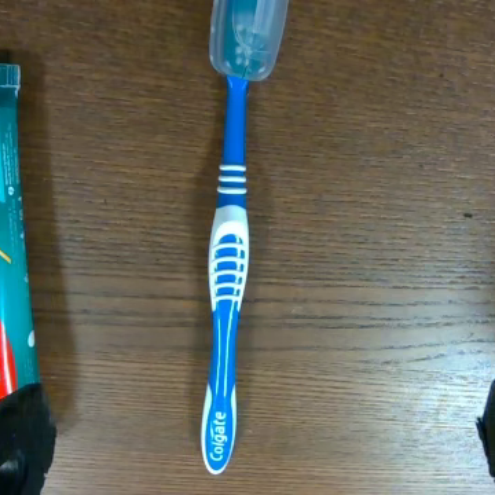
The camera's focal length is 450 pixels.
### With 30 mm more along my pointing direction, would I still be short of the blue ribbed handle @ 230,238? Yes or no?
Yes.

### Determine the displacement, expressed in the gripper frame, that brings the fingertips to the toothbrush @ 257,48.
3 mm to the left, then 68 mm up, then 57 mm forward.

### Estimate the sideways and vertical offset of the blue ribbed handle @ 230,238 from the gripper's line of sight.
13 mm to the left, then 12 mm up.

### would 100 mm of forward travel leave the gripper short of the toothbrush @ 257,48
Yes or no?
No.

